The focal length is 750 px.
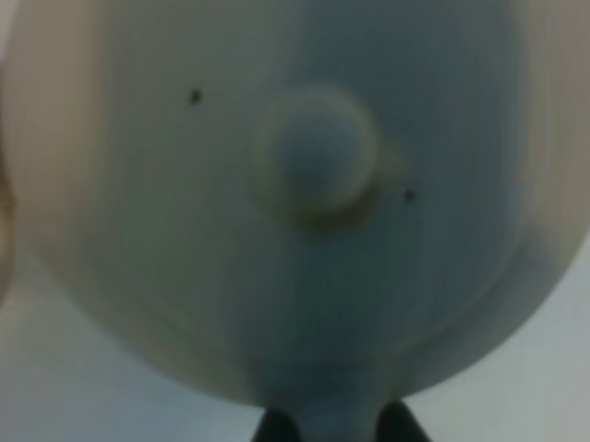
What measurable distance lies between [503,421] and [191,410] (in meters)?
0.152

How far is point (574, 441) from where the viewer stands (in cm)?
35.7

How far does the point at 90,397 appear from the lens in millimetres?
209

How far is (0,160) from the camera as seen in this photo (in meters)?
0.162

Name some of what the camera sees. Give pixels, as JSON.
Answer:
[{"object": "teapot", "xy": [304, 159]}]

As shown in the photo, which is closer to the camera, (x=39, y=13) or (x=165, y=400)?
(x=39, y=13)

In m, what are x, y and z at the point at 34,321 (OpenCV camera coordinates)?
(-0.066, 0.025, 0.191)

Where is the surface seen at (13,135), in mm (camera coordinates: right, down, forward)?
(-60, -18, 163)

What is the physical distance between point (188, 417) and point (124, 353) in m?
0.036

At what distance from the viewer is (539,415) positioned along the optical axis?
0.331 m

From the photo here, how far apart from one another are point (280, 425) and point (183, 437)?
137 millimetres

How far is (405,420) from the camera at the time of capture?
10.7cm

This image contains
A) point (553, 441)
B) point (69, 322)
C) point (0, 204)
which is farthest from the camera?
point (553, 441)

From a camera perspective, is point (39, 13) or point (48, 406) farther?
point (48, 406)

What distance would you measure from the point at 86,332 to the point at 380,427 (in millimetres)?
117

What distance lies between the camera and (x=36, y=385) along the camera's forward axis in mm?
199

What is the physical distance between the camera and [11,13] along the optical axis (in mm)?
159

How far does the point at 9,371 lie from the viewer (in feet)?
0.635
